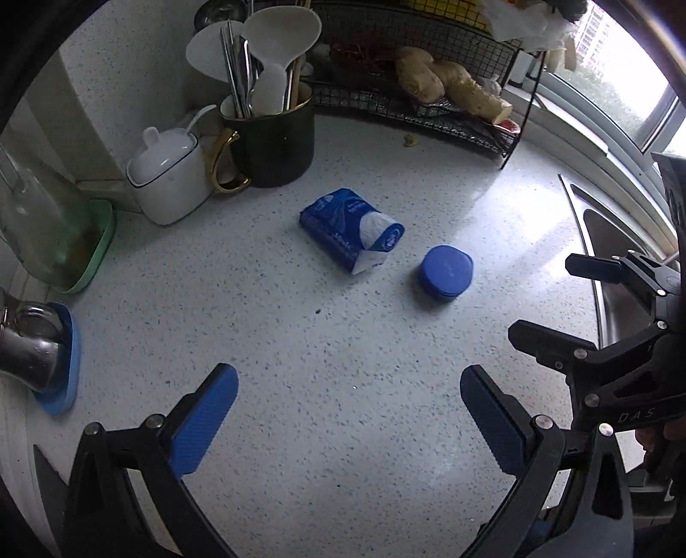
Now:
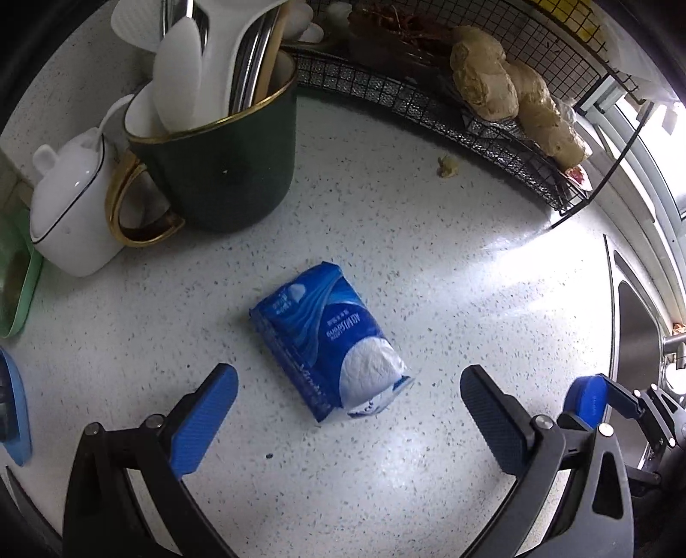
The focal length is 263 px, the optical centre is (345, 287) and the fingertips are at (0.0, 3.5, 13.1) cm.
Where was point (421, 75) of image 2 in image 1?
[381, 85]
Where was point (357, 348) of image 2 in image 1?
[366, 216]
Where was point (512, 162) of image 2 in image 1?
[454, 128]
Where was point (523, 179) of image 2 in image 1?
[465, 137]
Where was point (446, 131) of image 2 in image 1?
[405, 117]
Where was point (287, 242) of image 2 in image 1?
[316, 187]
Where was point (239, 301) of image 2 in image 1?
[291, 219]
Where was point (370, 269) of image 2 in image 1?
[369, 196]
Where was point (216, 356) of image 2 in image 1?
[277, 250]
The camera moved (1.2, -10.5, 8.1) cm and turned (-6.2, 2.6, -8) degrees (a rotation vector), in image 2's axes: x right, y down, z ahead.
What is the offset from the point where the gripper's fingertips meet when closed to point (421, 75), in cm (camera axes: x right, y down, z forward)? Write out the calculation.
In image 1: (381, 85)
Lens distortion: too large to triangulate
Depth by eye ≈ 13.8 cm
Right of the camera ≈ 5.5 cm
Down from the camera ≈ -15.4 cm
From the fingertips = (right, down, depth) − fingertips = (5.5, -15.4, 13.8) − (0.0, 3.5, 13.1) = (5.5, -18.9, 0.7) cm
If I closed now, would that point be between the fingertips? no
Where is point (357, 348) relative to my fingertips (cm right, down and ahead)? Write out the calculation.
In image 1: (366, 216)
Lens distortion: small
Without the rotation = (366, 216) rotated by (6.2, -2.6, 8) degrees = (367, 188)
Parallax in y = 188 − 348 = -160 px
Pixels from centre = 188 − 287 = -99 px
Depth = (focal length × move down − pixels from centre × move ahead) / parallax = (263 × (-10.5) − (-99) × 8.1) / (-160) = (-2761.5 − (-801.9)) / (-160) = -1959.6 / (-160) = 12.2 cm
Right of the camera = (x − centre x) × depth / focal length = (357 − 345) × 12.2 / 263 = 0.6 cm
Down from the camera = (y − centre y) × depth / focal length = (348 − 287) × 12.2 / 263 = 2.8 cm
From the fingertips = (right, down, depth) − fingertips = (0.6, 2.8, 12.2) − (0.0, 3.5, 13.1) = (0.6, -0.7, -0.9) cm
If I closed now, would that point be between the fingertips? yes
